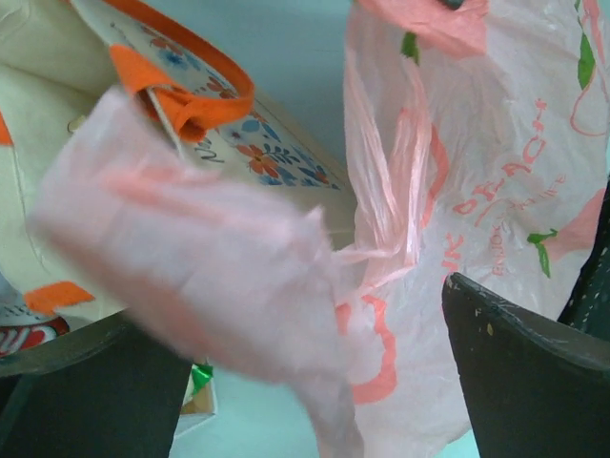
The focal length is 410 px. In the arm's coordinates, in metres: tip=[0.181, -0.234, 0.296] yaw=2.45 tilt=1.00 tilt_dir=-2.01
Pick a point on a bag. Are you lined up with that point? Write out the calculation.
Bag: at (484, 90)
Spot straight below the gripper: (371, 276)
Gap right in the picture ≈ 0.058 m
Gap up in the picture ≈ 0.082 m
Picture right, in the arm's axes = (cos(yaw), sin(yaw)) = (cos(2.45), sin(2.45)) = (-0.770, 0.638)
Picture up, in the arm's axes = (-sin(yaw), cos(yaw)) = (-0.638, -0.770)
Move = gap right × picture right + gap up × picture up = 0.058 × (-0.770, 0.638) + 0.082 × (-0.638, -0.770) = (-0.097, -0.026) m
New position = tip + move = (0.181, -0.234) + (-0.097, -0.026) = (0.084, -0.260) m
Distance to move = √((-0.097)² + (-0.026)²) = 0.100 m
Lined up (within 0.02 m)? 0.100 ≥ 0.02, so no
